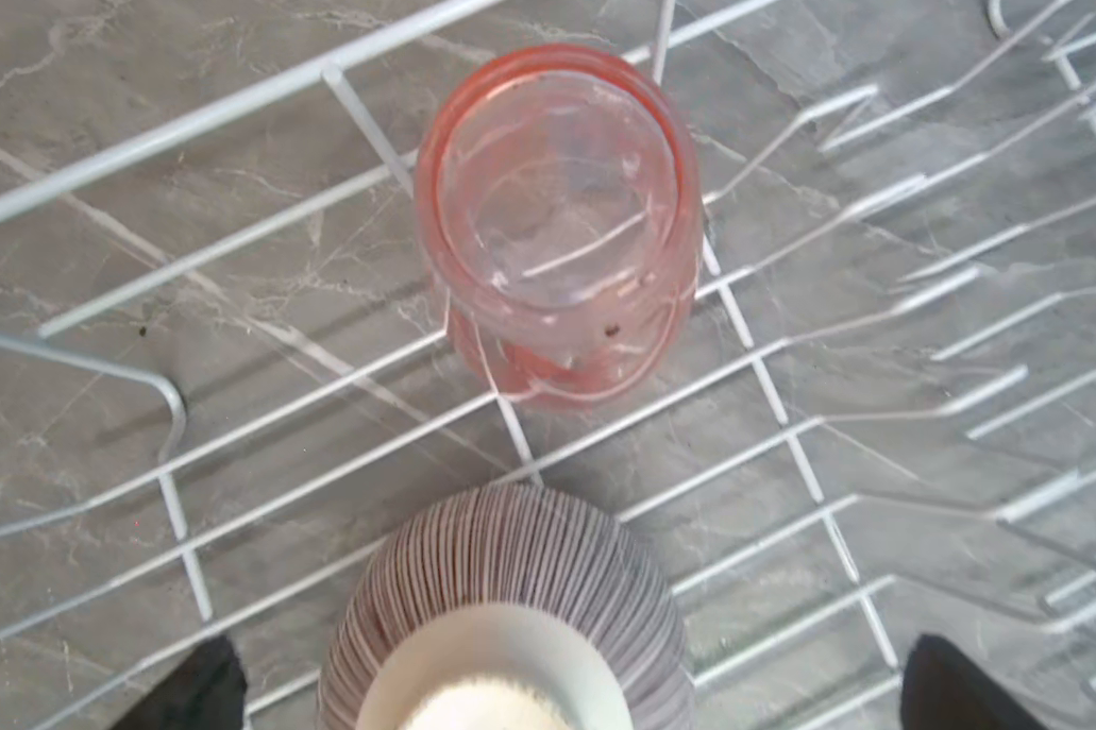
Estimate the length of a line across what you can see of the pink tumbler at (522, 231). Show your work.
Physical size ≈ 5.9 cm
Edges: (423, 244), (700, 209)
Apparent size = √((700 − 423)² + (244 − 209)²) = 279 px
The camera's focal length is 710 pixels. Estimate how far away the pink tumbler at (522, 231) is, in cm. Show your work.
Depth = focal length × physical size / apparent size = 710 × 5.9 / 279 = 15.0 cm
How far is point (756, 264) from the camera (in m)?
0.264
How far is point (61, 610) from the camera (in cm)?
24.5
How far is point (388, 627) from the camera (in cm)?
18.5
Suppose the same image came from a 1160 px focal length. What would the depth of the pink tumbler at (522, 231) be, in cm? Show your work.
Depth = focal length × physical size / apparent size = 1160 × 5.9 / 279 = 24.5 cm
